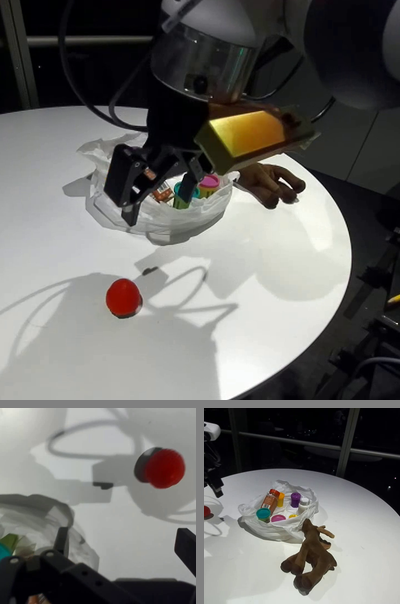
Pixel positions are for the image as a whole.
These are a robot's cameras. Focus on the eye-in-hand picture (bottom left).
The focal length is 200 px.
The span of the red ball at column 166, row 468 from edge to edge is 47 mm.
